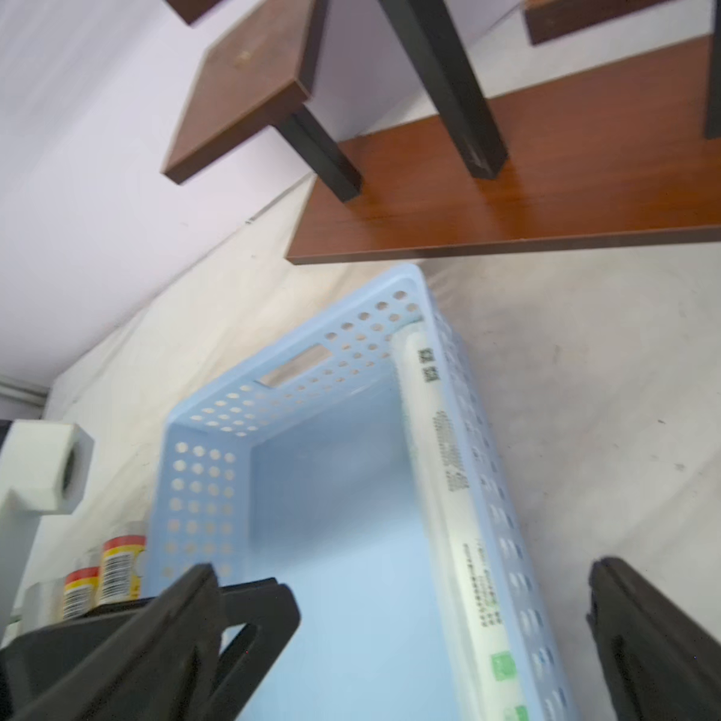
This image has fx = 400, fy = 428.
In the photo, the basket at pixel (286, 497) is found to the left of the gripper.
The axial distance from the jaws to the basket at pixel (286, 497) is 7.8 in.
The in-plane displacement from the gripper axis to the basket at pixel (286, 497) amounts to 4.0 in left and 6.8 in down.
